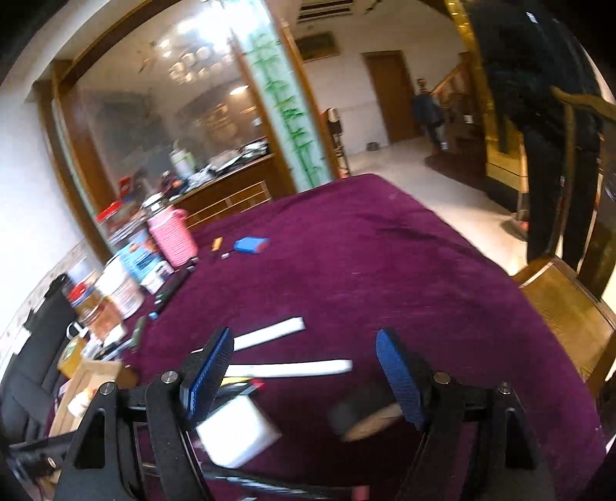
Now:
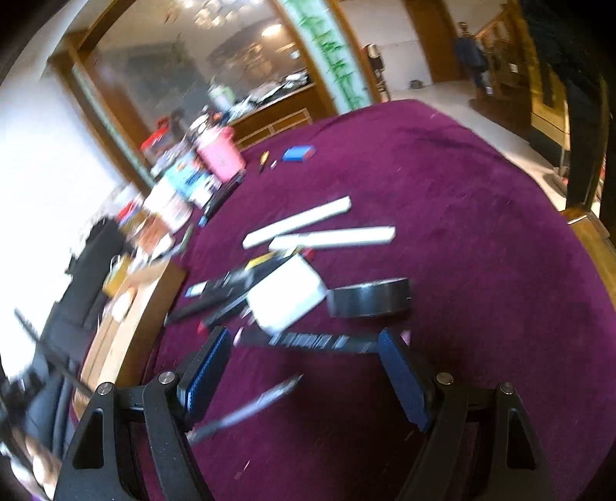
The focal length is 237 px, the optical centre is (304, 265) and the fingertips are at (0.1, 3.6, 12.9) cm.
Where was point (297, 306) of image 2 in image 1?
[252, 449]
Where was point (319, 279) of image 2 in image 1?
[272, 423]
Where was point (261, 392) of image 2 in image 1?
out of view
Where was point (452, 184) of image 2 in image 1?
[416, 289]
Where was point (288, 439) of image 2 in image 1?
out of view
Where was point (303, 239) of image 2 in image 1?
[253, 370]
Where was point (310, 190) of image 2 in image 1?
[263, 293]
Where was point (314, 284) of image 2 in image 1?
[268, 430]
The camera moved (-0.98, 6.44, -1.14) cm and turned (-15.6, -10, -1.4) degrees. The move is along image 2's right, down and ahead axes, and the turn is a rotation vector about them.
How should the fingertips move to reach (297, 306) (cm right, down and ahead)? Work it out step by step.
Same point in image 1: (252, 449)
Lens distortion: too large to triangulate
Estimated depth ≈ 19.4 cm
Right of the camera = (x - centre x) · depth / focal length = (297 - 304) · 19.4 / 237 = -0.6 cm
Down from the camera = (y - centre y) · depth / focal length = (306 - 265) · 19.4 / 237 = 3.4 cm
From the fingertips = (right, down, depth) - fingertips = (-0.6, 3.4, 19.4) - (0.1, 3.6, 12.9) = (-0.7, -0.2, 6.5) cm
Is that point where the fingertips would close? no
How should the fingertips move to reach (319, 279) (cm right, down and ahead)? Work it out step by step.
Same point in image 1: (272, 423)
Lens distortion: too large to triangulate
Estimated depth ≈ 19.9 cm
Right of the camera = (x - centre x) · depth / focal length = (319 - 304) · 19.9 / 237 = 1.3 cm
Down from the camera = (y - centre y) · depth / focal length = (279 - 265) · 19.9 / 237 = 1.2 cm
From the fingertips = (right, down, depth) - fingertips = (1.3, 1.2, 19.9) - (0.1, 3.6, 12.9) = (1.2, -2.4, 7.0) cm
Is that point where the fingertips would close? no
